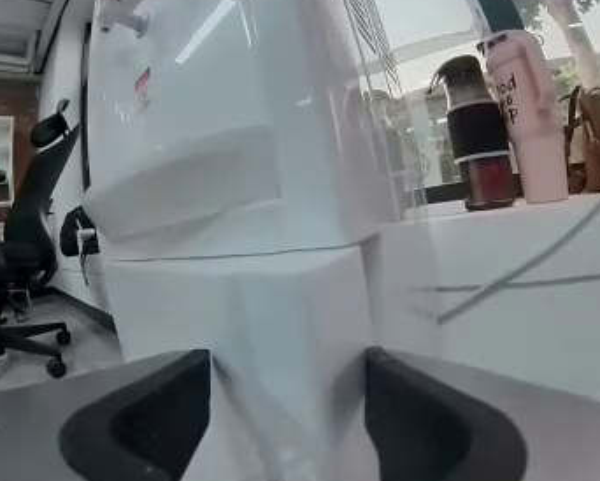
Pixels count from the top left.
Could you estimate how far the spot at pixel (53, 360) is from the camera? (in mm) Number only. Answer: 666
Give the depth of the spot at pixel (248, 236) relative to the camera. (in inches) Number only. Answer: 4.8
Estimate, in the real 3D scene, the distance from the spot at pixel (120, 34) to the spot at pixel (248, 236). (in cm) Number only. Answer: 32.2
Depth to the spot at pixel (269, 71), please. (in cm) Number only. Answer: 10.0
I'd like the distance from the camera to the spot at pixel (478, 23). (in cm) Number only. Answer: 45.2
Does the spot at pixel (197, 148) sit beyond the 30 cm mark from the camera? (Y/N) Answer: N
